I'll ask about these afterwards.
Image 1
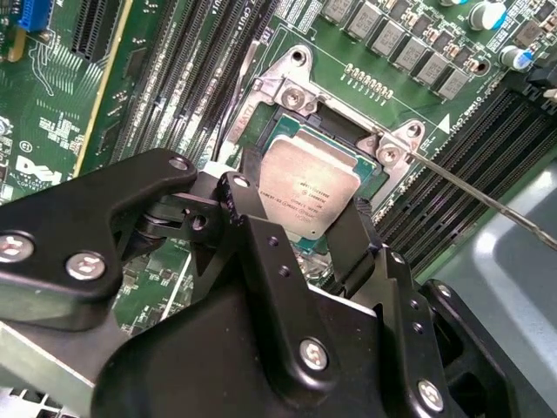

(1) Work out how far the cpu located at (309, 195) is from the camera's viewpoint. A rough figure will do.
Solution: Approximately 15 centimeters.
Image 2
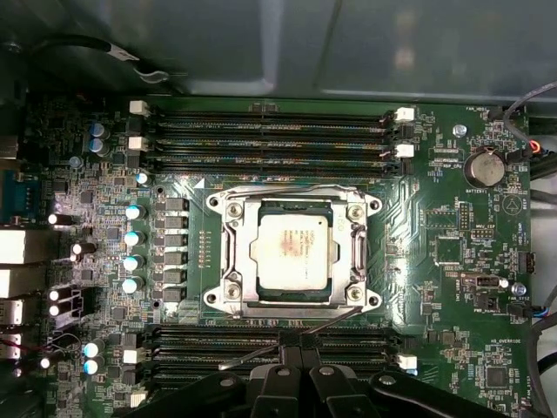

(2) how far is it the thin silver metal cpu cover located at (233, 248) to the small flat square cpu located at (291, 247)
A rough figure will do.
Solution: It comes to 3 centimeters.
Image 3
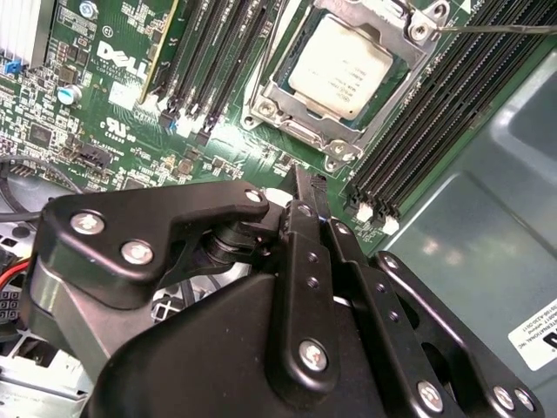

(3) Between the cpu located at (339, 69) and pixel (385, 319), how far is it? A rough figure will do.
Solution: Straight line: 13 centimeters.
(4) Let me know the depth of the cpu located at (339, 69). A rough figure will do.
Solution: Depth: 17 centimeters.
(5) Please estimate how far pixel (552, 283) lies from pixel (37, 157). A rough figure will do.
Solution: Approximately 27 centimeters.
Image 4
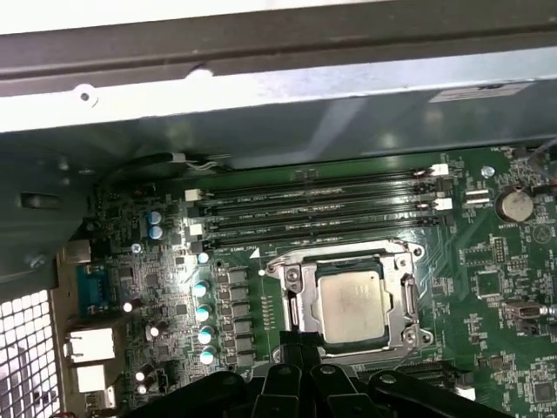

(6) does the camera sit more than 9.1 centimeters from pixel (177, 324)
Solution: Yes.
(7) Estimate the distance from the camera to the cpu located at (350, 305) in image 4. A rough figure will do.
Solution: Roughly 21 centimeters from the viewpoint.
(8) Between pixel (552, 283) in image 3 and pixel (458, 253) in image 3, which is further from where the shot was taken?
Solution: The farther one is pixel (458, 253) in image 3.
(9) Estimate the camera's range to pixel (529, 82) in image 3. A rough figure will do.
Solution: Somewhere near 18 centimeters.
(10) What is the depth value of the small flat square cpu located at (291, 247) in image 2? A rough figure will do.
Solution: That's 19 centimeters.
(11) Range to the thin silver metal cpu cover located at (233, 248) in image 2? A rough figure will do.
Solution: 20 centimeters.
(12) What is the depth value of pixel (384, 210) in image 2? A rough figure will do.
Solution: The depth is 20 centimeters.
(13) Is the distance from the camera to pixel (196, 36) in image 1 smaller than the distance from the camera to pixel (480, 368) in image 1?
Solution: No.
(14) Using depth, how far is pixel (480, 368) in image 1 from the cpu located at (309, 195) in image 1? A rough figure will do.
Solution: 8 centimeters
